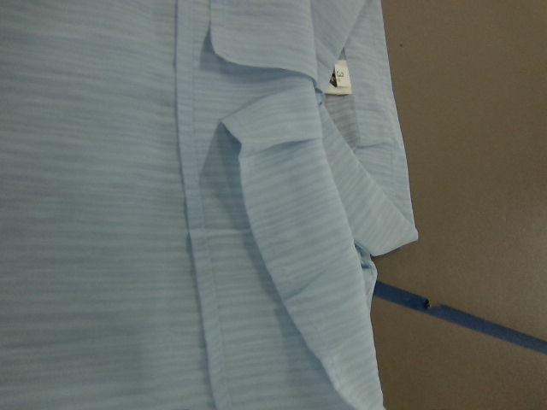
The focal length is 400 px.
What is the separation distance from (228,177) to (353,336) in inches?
4.44

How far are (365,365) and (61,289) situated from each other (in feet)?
0.528

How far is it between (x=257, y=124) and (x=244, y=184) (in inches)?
1.42

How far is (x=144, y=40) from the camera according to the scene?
200 millimetres

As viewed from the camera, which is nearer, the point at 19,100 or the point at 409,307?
the point at 19,100

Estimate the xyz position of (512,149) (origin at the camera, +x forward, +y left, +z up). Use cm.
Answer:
(34.5, -20.8, 4.7)

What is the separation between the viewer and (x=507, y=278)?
1.008 feet

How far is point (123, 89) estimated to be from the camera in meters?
0.190

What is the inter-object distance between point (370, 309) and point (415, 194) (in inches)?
3.59

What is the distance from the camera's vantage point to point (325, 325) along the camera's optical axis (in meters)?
0.214

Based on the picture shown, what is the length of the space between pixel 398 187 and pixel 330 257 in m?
0.079

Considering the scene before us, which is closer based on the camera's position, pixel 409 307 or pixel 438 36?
pixel 409 307

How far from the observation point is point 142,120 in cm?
19.2

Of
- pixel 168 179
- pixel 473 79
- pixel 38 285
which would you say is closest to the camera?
pixel 38 285

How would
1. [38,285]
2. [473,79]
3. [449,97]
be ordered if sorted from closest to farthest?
1. [38,285]
2. [449,97]
3. [473,79]

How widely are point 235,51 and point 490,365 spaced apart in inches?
10.70

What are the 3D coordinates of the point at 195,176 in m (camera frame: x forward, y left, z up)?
(0.198, 0.040, 0.014)

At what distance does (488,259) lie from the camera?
0.987 ft

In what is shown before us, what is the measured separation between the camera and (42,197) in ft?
0.545

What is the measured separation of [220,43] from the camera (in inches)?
8.54

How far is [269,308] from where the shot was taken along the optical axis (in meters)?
0.201

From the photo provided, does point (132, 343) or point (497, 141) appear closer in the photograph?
point (132, 343)

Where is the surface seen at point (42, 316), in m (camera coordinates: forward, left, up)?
(0.159, 0.093, -0.045)
